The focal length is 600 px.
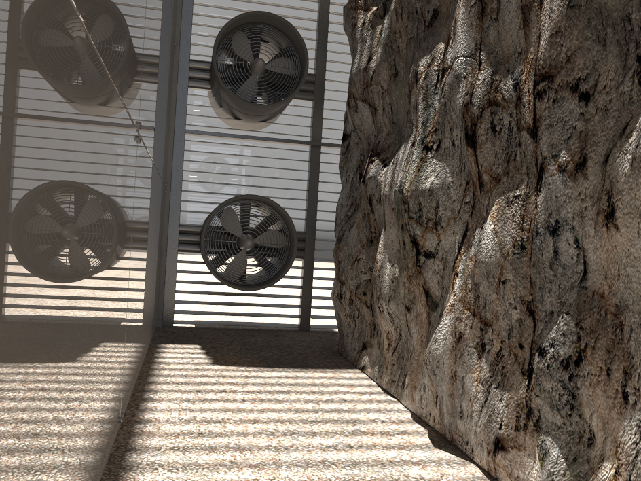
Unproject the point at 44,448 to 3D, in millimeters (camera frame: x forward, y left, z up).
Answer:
(2161, 995, -748)

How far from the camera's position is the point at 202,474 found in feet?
14.2

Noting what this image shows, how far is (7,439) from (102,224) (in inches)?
67.2

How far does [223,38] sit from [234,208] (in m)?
2.89

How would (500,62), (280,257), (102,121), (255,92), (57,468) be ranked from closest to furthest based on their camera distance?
(57,468) < (102,121) < (500,62) < (255,92) < (280,257)

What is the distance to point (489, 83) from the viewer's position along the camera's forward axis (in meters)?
5.09

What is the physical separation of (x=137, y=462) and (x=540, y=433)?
115 inches

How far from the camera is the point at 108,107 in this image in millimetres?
3191

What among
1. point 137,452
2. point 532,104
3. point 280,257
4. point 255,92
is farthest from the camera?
point 280,257

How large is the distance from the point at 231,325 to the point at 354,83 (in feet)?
16.4

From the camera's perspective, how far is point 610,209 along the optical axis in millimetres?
3505

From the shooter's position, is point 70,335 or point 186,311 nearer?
point 70,335

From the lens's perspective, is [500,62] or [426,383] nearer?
[500,62]

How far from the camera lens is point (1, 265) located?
1529 mm

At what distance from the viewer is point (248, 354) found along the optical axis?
8898 mm

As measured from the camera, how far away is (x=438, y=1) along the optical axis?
6.59 m

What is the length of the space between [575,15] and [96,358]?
3.57 metres

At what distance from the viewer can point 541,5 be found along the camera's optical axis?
4.35 meters

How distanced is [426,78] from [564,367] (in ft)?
12.0

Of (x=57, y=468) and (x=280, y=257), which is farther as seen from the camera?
(x=280, y=257)

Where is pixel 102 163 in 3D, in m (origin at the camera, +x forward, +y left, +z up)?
(3.12, 1.13, 0.40)

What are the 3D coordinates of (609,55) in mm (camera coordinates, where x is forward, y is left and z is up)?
(3677, -1756, 1125)

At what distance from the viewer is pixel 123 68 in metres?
3.75
